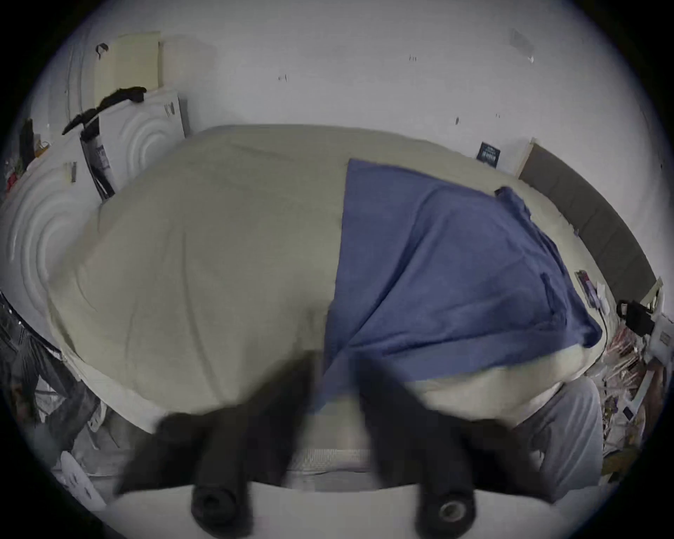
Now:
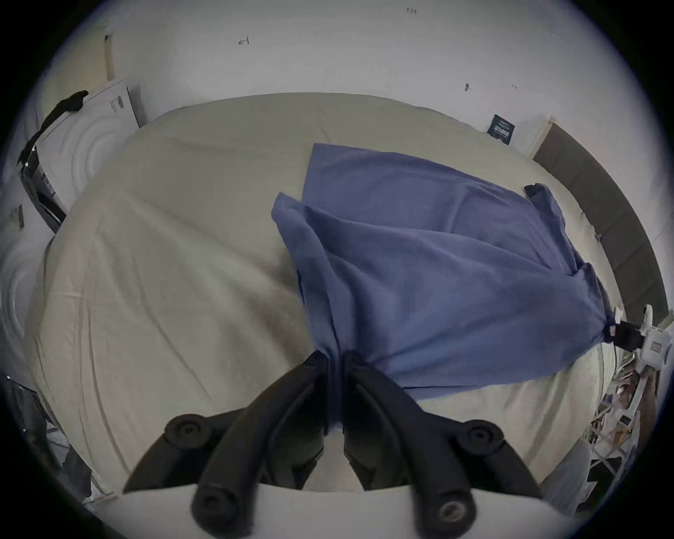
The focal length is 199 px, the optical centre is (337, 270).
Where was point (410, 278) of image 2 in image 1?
[429, 193]
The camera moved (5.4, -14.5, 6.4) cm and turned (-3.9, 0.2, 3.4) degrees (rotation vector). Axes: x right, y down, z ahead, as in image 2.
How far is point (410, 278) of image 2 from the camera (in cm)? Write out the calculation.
In image 1: (429, 193)
Lens distortion: too large to triangulate
Depth ~ 18.5 cm
